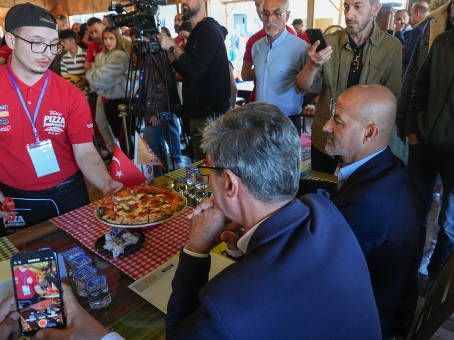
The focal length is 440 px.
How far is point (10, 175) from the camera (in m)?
1.564
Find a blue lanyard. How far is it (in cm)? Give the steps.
Position in the image: (24, 104)
Edges: (8, 66), (38, 141)
Size in pixels = √((38 - 8)² + (141 - 66)²) = 81 px
True size ≈ 28.0 cm
Distance = focal length × true size / size in pixels = 440 × 28.0 / 81 = 152.1 cm
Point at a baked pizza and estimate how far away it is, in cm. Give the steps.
Position in the image: (141, 205)
Edges: (95, 211), (186, 200)
Size in pixels = √((186 - 95)² + (211 - 200)²) = 92 px
True size ≈ 29.7 cm
Distance = focal length × true size / size in pixels = 440 × 29.7 / 92 = 142.0 cm
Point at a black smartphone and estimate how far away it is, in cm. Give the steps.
Position in the image: (38, 291)
Edges: (33, 251), (42, 328)
Size in pixels = √((42 - 33)² + (328 - 251)²) = 78 px
True size ≈ 16.0 cm
Distance = focal length × true size / size in pixels = 440 × 16.0 / 78 = 90.3 cm
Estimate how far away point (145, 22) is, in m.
2.123
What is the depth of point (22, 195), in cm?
157.8
